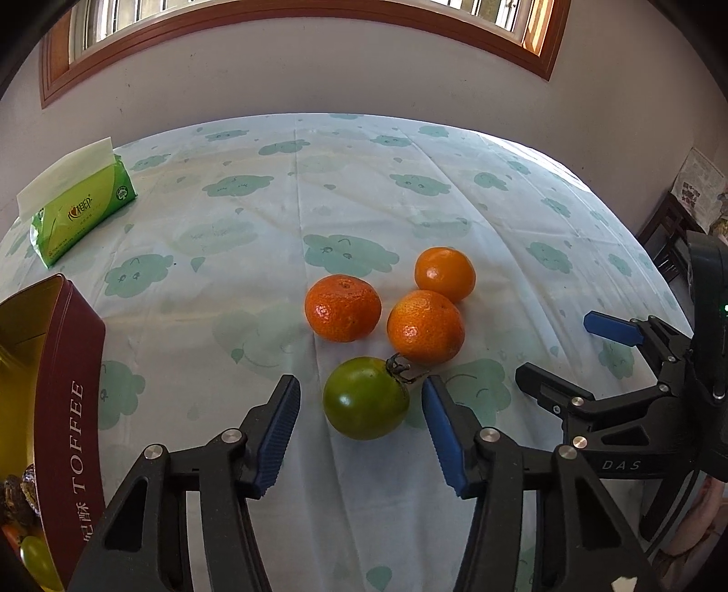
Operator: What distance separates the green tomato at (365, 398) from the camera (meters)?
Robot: Looks like 0.103 m.
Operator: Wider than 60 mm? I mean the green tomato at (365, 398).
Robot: no
